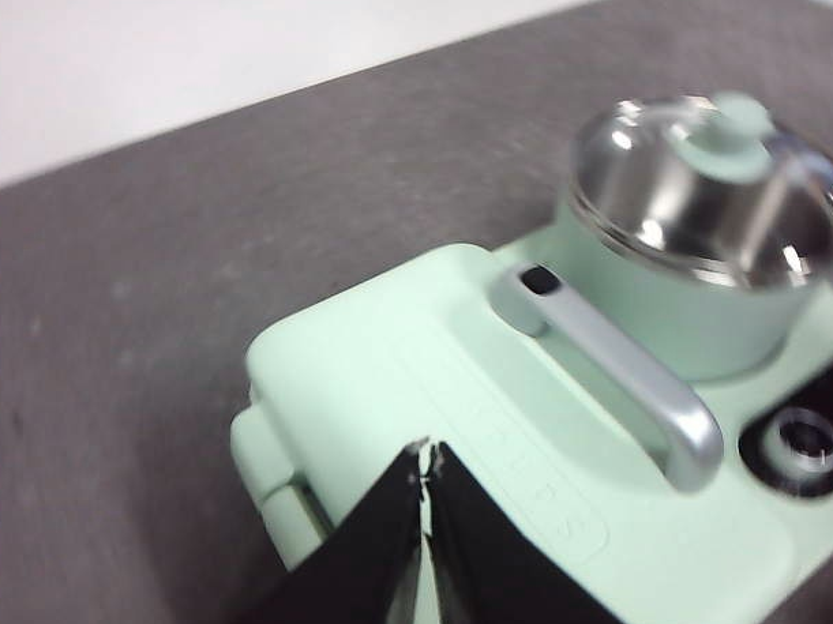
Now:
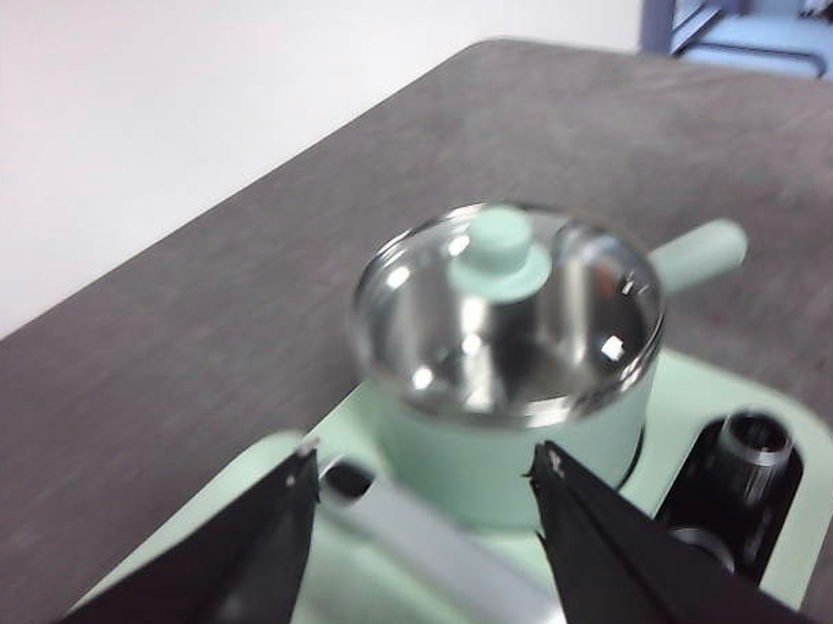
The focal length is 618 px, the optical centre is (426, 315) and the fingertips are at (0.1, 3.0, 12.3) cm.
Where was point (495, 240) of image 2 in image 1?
[732, 119]
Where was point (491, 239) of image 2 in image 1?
[730, 117]
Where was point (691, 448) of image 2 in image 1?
out of view
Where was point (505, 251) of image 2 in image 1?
[736, 133]
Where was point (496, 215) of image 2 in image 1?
[739, 100]
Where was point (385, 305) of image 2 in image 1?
[603, 157]
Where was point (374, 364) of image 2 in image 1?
[580, 199]
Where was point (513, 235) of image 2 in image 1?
[750, 120]
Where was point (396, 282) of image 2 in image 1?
[619, 139]
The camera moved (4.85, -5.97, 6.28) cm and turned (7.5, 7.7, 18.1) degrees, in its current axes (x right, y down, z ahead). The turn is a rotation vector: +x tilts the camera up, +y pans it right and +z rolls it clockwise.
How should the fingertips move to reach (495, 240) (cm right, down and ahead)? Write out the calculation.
Same point in image 1: (732, 119)
Lens distortion: small
Without the rotation = (732, 119) rotated by (-7.5, -7.7, -18.1) degrees = (570, 146)
Shift in y = 146 - 240 = -94 px
Pixels from centre = 146 - 315 = -169 px
Depth = (focal length · move down - pixels from centre · move ahead) / shift = (618 · (-5.97) - (-169) · 6.28) / (-94) = (-3689.46 - (-1061.32)) / (-94) = -2628.14 / (-94) = 28.0 cm
Right of the camera = (x - centre x) · depth / focal length = (495 - 426) · 28.0 / 618 = 3.1 cm
Down from the camera = (y - centre y) · depth / focal length = (240 - 315) · 28.0 / 618 = -3.4 cm
From the fingertips = (right, down, depth) - fingertips = (3.1, -3.4, 28.0) - (0.1, 3.0, 12.3) = (3.0, -6.4, 15.7) cm
If I closed now, would that point be between the fingertips? no
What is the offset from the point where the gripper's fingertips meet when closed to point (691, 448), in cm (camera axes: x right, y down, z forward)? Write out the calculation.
Same point in image 1: out of view, so can't triangulate
Depth by eye ≈ 34.2 cm
Right of the camera = (x - centre x) · depth / focal length = (691 - 426) · 34.2 / 618 = 14.7 cm
Down from the camera = (y - centre y) · depth / focal length = (448 - 315) · 34.2 / 618 = 7.4 cm
From the fingertips = (right, down, depth) - fingertips = (14.7, 7.4, 34.2) - (0.1, 3.0, 12.3) = (14.6, 4.4, 21.9) cm
If I closed now, would that point be between the fingertips? no
